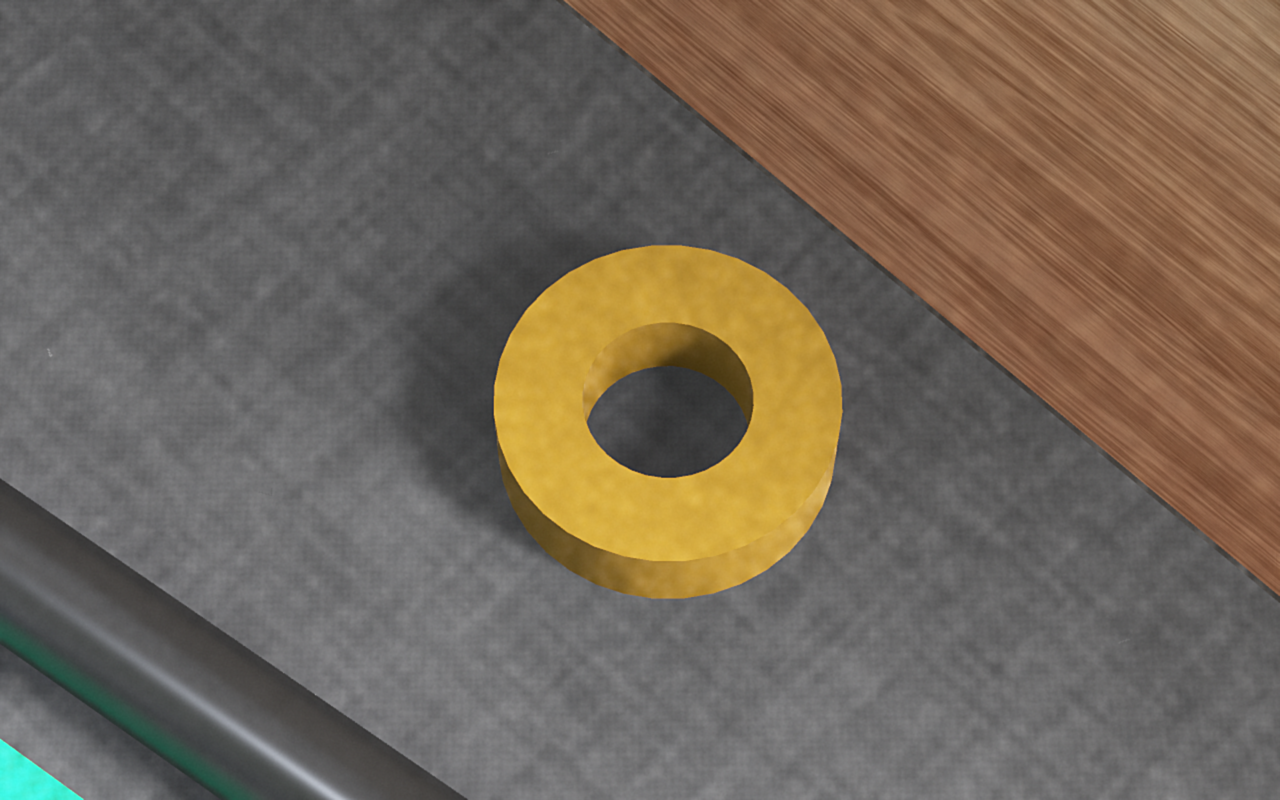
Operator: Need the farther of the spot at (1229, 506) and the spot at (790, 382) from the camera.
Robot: The spot at (1229, 506)
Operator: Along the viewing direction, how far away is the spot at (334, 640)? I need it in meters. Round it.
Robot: 0.53 m
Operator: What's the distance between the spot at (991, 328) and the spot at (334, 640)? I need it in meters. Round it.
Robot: 0.26 m
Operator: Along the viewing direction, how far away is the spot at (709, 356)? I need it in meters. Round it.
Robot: 0.54 m
